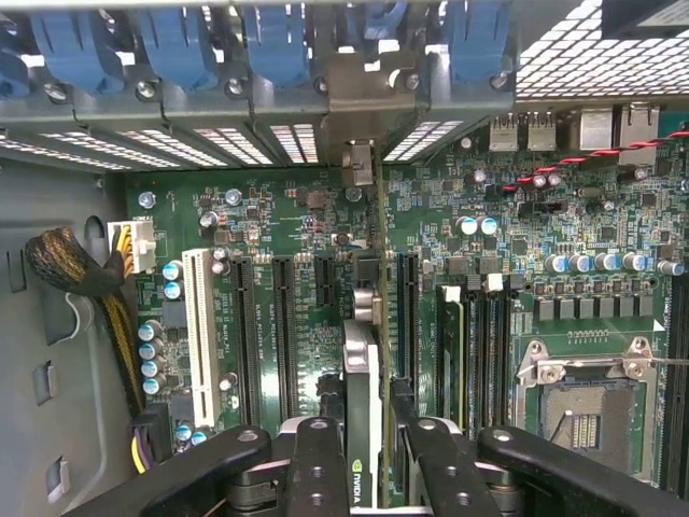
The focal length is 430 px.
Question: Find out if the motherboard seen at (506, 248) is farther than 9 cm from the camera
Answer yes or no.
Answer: yes

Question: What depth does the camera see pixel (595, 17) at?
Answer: 10.0 cm

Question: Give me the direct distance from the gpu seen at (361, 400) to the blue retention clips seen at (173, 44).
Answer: 11.3 cm

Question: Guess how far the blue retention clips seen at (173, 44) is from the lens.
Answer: 8.2 cm

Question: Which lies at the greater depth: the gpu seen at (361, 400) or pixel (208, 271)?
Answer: pixel (208, 271)

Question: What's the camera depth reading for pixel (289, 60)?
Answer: 8.6 cm

